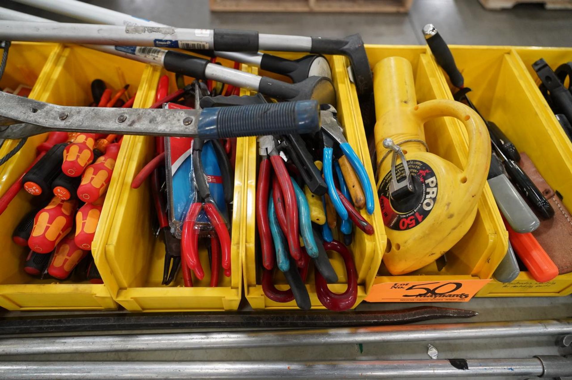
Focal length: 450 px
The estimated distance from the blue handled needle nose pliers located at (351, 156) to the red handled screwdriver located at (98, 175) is 360 millimetres.
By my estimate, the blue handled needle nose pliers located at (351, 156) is 630 millimetres from the camera.
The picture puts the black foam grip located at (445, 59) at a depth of 786 millimetres.
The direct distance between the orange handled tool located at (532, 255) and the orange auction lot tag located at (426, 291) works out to 164 millimetres.
